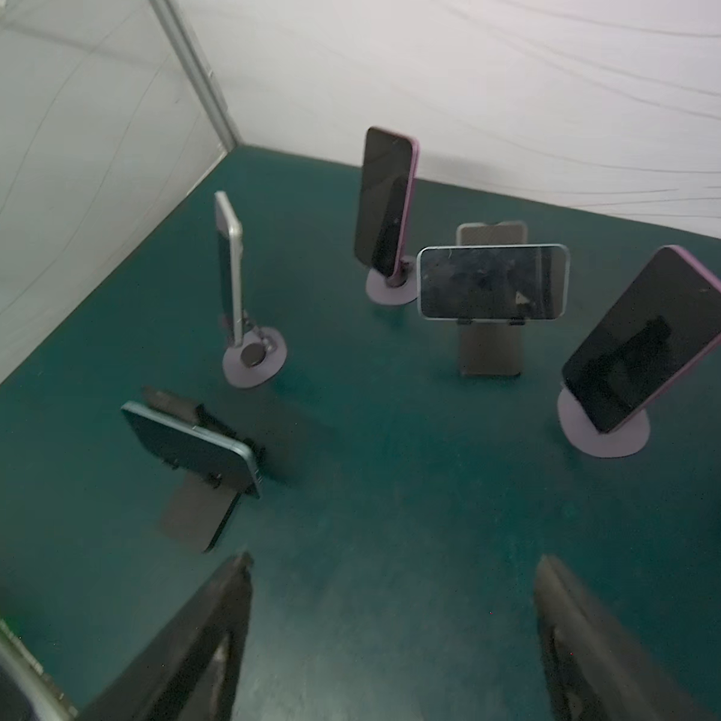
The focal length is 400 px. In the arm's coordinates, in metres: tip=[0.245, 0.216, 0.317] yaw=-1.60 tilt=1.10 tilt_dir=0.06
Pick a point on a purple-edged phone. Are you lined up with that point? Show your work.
Purple-edged phone: pixel (649, 342)
Spot straight below the gripper: (450, 635)
Error right in the picture: about 0.171 m
Error up in the picture: about 0.167 m
Picture right, in the arm's axes = (cos(yaw), sin(yaw)) = (cos(-1.60), sin(-1.60)) = (-0.029, -1.000)
Picture up, in the arm's axes = (-sin(yaw), cos(yaw)) = (1.000, -0.029)
Move = error right * picture right + error up * picture up = 0.171 * (-0.029, -1.000) + 0.167 * (1.000, -0.029) = (0.162, -0.176) m
Target = tip + move = (0.245, 0.216) + (0.162, -0.176) = (0.407, 0.040) m
Distance to move = sqrt(0.162^2 + (-0.176)^2) = 0.239 m
Lined up (within 0.02 m)? 0.239 >= 0.02, so no
